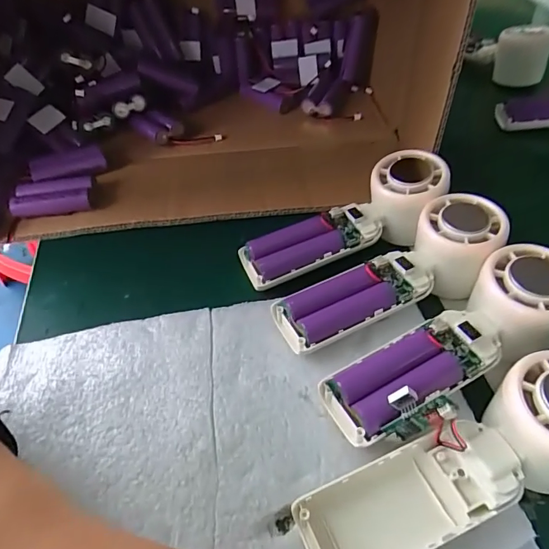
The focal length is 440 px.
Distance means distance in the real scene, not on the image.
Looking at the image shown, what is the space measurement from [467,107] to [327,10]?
0.23m

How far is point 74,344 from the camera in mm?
291

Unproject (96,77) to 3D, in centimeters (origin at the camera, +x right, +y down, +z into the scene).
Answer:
(-18.0, -20.0, 44.3)

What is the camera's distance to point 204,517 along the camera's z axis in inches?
8.60

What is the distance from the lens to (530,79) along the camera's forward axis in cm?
52.4

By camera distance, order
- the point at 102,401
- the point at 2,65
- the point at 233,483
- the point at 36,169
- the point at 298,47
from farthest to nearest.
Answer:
the point at 298,47
the point at 2,65
the point at 36,169
the point at 102,401
the point at 233,483

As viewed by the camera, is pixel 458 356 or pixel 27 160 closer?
pixel 458 356

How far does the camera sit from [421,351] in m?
0.25

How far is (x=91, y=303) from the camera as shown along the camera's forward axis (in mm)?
326

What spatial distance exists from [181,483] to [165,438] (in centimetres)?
2.6

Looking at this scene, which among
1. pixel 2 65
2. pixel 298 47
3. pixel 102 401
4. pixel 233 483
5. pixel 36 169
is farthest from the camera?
pixel 298 47

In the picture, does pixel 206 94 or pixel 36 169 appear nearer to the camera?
pixel 36 169

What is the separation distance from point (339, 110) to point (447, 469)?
380mm

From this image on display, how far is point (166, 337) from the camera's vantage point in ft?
0.95

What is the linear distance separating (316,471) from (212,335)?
107mm

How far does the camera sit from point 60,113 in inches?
16.73

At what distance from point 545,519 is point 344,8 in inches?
19.65

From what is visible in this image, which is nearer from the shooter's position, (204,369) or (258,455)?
(258,455)

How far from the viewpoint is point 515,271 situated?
0.26m

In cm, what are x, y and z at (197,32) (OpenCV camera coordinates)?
(-8.6, -27.1, 48.8)

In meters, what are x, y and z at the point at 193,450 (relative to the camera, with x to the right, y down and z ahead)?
(-0.044, 0.096, 0.238)

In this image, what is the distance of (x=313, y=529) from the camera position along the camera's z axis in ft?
0.68

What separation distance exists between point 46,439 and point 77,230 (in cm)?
18.4
